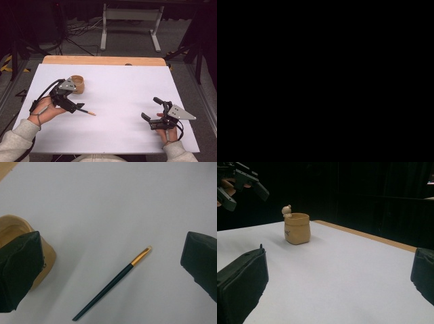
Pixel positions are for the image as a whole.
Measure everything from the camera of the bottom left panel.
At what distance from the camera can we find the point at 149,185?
270 mm

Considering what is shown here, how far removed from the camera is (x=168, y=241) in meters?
0.226

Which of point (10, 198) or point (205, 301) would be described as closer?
point (205, 301)

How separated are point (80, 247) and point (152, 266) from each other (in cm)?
11.1

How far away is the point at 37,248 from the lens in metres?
0.075

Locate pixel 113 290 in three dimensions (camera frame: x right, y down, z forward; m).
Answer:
(0.007, 0.065, 0.204)

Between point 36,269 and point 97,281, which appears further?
point 97,281

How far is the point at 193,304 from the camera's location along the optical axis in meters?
0.191

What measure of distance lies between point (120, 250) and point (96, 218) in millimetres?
69

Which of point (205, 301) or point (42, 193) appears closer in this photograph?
point (205, 301)

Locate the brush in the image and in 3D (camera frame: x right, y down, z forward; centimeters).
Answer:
(112, 284), at (0.5, 5.8, 20.4)

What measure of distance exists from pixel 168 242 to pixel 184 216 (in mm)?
54

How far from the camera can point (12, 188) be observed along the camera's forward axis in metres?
0.291

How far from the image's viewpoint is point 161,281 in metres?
0.204

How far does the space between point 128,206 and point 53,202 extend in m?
0.139

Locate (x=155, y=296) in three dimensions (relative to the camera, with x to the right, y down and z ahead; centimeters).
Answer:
(6.1, 7.1, 19.7)

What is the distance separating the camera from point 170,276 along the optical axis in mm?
206

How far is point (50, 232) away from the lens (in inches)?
9.64
